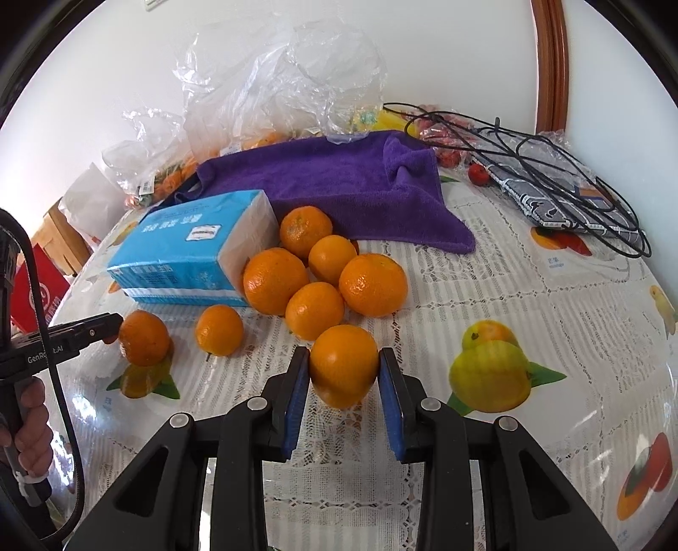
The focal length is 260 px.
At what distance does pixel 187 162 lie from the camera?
0.414 metres

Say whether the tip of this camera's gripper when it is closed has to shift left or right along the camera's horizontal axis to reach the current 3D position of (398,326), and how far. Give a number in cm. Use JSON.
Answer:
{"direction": "right", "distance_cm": 3.4}

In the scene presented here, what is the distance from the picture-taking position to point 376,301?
0.487ft

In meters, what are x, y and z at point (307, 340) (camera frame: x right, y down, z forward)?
(-0.022, 0.031, 0.153)

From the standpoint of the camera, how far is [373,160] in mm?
333

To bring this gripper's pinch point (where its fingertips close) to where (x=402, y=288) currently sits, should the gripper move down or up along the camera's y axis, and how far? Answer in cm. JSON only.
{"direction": "up", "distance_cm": 3.7}

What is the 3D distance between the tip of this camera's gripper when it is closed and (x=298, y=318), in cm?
3.8

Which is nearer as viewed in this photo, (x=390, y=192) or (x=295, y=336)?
(x=295, y=336)

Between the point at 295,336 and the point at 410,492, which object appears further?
the point at 295,336

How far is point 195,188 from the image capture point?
1.182 ft

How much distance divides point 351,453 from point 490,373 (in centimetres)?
8.8

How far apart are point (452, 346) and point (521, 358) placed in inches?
1.83

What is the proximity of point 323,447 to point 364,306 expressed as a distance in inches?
3.22

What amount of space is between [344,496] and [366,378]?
0.063 meters

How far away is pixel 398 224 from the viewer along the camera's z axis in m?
0.205

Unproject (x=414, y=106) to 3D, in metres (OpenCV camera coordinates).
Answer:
(0.133, -0.342, 0.392)

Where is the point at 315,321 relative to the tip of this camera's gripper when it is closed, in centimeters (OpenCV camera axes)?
(-1.7, -1.8, 1.7)

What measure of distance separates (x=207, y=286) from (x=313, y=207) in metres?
0.103

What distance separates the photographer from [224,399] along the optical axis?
0.137 metres

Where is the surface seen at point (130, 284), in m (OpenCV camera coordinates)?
(-0.199, -0.004, 0.184)

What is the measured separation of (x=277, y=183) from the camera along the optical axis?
323mm

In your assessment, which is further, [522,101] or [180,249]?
[522,101]

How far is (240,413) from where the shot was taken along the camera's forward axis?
0.068 metres

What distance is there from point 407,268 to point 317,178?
192mm

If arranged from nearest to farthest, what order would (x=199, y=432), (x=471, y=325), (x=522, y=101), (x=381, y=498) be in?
1. (x=199, y=432)
2. (x=381, y=498)
3. (x=471, y=325)
4. (x=522, y=101)

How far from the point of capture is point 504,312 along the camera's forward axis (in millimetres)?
154

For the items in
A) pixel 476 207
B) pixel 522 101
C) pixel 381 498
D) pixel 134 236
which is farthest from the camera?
pixel 522 101
